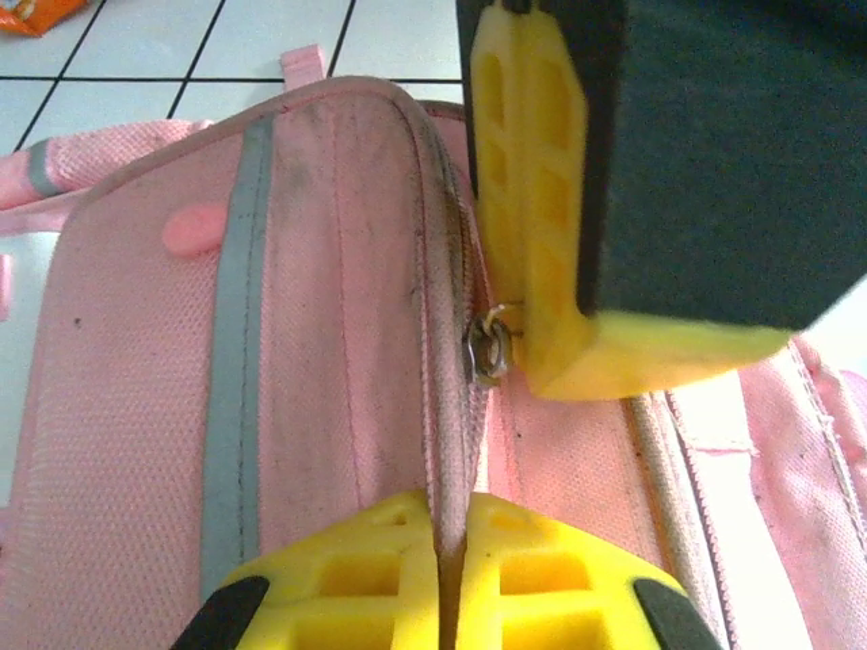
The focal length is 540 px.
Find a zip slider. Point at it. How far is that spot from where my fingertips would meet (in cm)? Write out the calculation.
Where the fingertips would meet: at (439, 523), depth ≈ 9.4 cm
Zip slider: at (489, 359), depth ≈ 9.5 cm
Forward = object depth - fingertip depth = 9.5 - 9.4 = 0.1 cm
Right of the fingertips ≈ 0.9 cm
Down from the fingertips ≈ -2.9 cm
Total distance = √(forward² + right² + down²) = √(0.1² + 0.9² + (-2.9)²) = 3.0 cm
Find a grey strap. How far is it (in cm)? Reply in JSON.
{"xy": [230, 490], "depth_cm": 10.9}
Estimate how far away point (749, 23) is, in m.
0.047
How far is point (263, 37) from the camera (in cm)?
36.3
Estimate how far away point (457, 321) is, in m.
0.094
